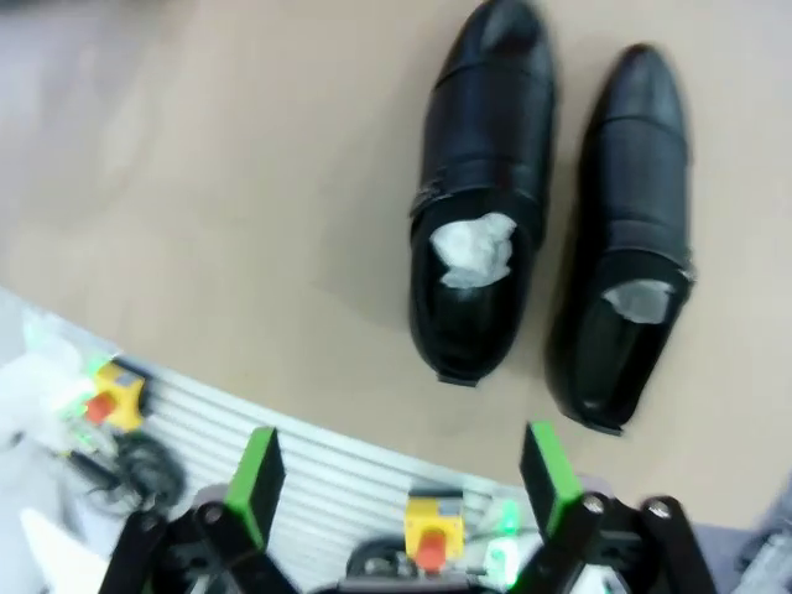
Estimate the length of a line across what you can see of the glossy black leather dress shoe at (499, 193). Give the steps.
Physical span ≈ 7.6 cm
Endpoints: (421, 185), (546, 198)
Span in the image = √((546 − 421)² + (198 − 185)²) = 126 px
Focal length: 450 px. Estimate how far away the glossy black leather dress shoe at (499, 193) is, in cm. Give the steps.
Depth = focal length × physical span / span in the image = 450 × 7.6 / 126 = 27.1 cm
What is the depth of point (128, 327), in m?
0.407
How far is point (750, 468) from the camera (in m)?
0.344
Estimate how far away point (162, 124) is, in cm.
34.3
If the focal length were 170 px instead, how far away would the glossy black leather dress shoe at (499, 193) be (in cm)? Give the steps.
Depth = focal length × physical span / span in the image = 170 × 7.6 / 126 = 10.3 cm
